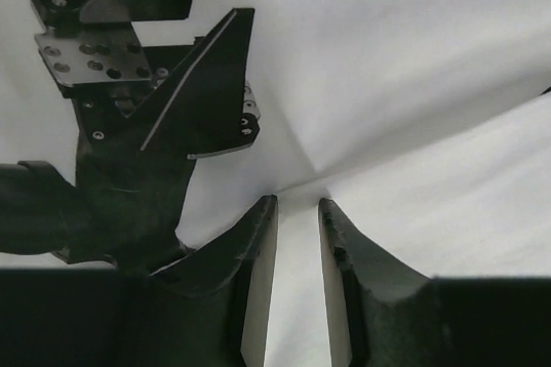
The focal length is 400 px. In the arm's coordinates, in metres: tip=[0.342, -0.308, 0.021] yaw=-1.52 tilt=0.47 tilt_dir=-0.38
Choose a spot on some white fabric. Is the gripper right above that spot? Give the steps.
White fabric: at (410, 25)
Spot straight below the gripper: (294, 201)
Error right in the image ≈ 0.039 m
Error up in the image ≈ 0.064 m
Image right, in the arm's axes = (cos(yaw), sin(yaw)) = (cos(-1.52), sin(-1.52)) = (0.051, -0.999)
Image up, in the arm's axes = (-sin(yaw), cos(yaw)) = (0.999, 0.051)
Move = error right × image right + error up × image up = 0.039 × (0.051, -0.999) + 0.064 × (0.999, 0.051) = (0.066, -0.036) m
Target = tip + move = (0.342, -0.308) + (0.066, -0.036) = (0.408, -0.344) m
Distance to move = √(0.066² + (-0.036)²) = 0.075 m
Lined up (within 0.02 m)? 0.075 ≥ 0.02, so no
